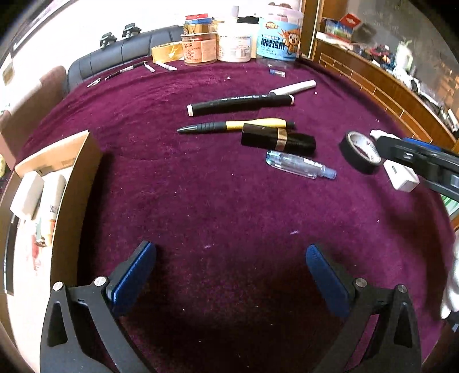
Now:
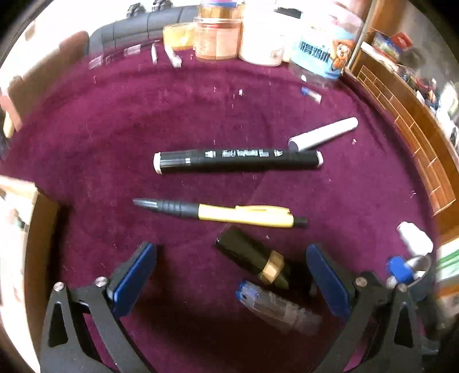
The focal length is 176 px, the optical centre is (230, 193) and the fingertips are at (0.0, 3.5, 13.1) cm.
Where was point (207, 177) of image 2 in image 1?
[224, 114]
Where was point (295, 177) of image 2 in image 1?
[279, 109]
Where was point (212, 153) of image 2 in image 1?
[224, 99]
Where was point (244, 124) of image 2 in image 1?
[237, 92]
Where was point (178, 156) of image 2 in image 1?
[203, 103]
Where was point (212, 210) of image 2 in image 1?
[235, 123]
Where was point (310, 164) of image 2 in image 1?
[286, 101]
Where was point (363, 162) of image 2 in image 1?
[325, 102]
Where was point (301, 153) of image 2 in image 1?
[279, 95]
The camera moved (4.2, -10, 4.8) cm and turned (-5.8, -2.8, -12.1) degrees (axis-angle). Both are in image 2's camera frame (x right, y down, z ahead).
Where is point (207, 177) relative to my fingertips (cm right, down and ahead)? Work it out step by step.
Same point in image 1: (224, 114)
Lens distortion: too large to triangulate
Estimated depth: about 13.9 cm
Right of the camera = (x - centre x) * depth / focal length = (207 - 230) * 13.9 / 176 = -1.8 cm
Down from the camera = (y - centre y) * depth / focal length = (177 - 193) * 13.9 / 176 = -1.3 cm
From the fingertips = (right, down, depth) - fingertips = (-1.8, -1.3, 13.9) - (0.0, 3.5, 13.1) = (-1.8, -4.8, 0.8) cm
Would the fingertips close on that exact spot? no
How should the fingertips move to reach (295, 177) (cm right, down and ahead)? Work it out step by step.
Same point in image 1: (279, 109)
Lens distortion: too large to triangulate
Estimated depth: about 14.6 cm
Right of the camera: about 5.7 cm
Down from the camera: about -1.4 cm
From the fingertips = (right, down, depth) - fingertips = (5.7, -1.4, 14.6) - (0.0, 3.5, 13.1) = (5.7, -4.9, 1.5) cm
Would the fingertips close on that exact spot? no
